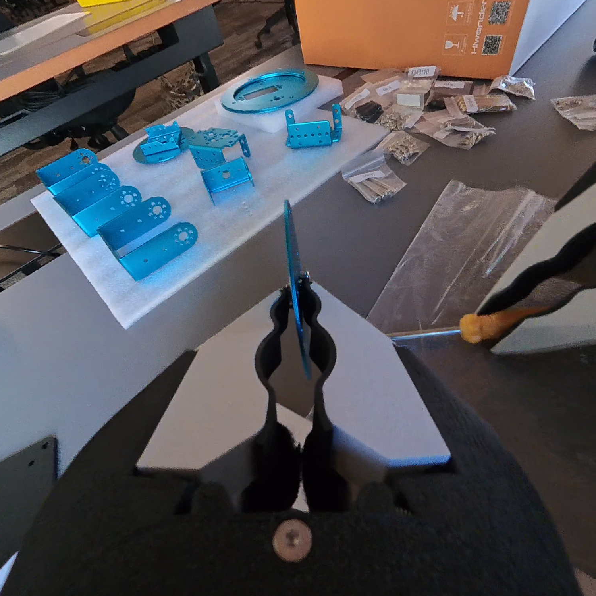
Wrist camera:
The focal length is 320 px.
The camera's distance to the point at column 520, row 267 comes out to 165 mm.
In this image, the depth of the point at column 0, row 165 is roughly 2578 mm.
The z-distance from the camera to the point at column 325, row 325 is 105 mm.
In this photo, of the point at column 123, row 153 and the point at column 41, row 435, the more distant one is the point at column 123, row 153.
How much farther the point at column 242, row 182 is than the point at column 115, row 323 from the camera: 73 mm.
